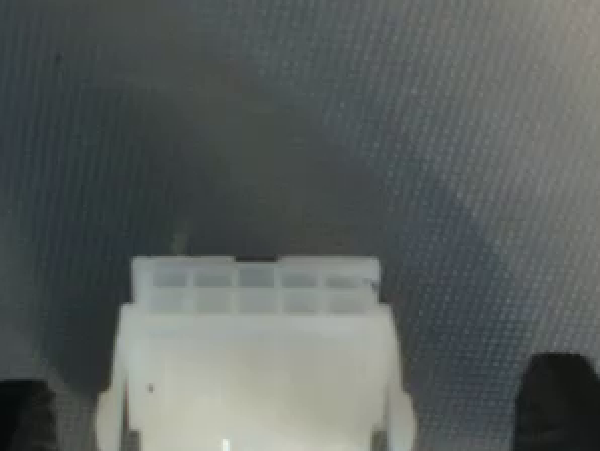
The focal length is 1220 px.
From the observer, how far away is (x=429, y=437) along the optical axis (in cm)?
12.8

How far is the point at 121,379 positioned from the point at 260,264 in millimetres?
16

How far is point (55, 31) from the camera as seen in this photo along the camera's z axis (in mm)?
102

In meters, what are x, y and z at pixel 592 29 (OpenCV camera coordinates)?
(0.025, -0.017, 0.106)

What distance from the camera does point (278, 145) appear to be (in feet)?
0.359

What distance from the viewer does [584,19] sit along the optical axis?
10.5cm

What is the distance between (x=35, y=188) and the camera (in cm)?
11.0

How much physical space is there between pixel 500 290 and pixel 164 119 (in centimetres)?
3.7

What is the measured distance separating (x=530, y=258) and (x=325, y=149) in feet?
0.075

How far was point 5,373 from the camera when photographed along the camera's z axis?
4.72 inches

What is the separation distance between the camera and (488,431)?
0.127m

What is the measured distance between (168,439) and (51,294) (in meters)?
0.017

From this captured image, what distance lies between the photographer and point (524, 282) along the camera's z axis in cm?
11.9

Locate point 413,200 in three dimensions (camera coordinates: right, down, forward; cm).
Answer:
(1.0, -0.2, 11.3)

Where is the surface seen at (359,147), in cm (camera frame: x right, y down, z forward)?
(0.5, -0.7, 11.0)

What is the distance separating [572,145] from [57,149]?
46 millimetres

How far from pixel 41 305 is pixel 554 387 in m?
0.047

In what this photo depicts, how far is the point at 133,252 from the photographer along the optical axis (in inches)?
4.50
